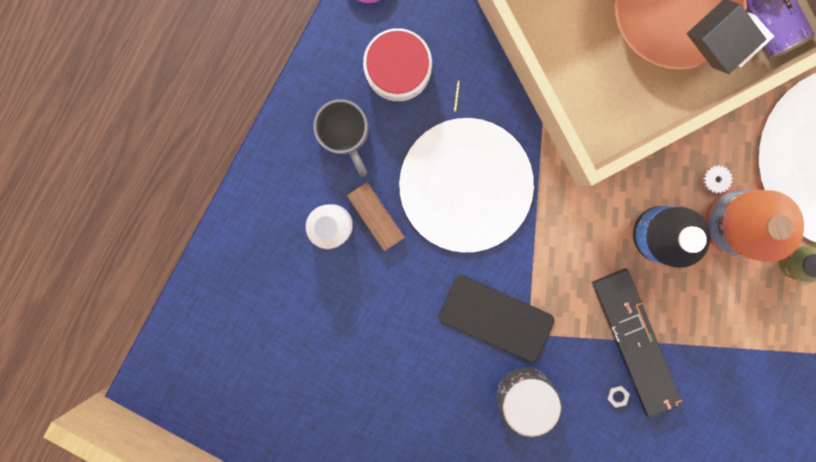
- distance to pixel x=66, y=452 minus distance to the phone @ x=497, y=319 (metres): 0.83
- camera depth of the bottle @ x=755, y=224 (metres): 2.34
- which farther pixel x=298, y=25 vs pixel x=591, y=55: pixel x=298, y=25
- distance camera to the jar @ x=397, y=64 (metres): 2.47
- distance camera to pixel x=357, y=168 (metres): 2.54
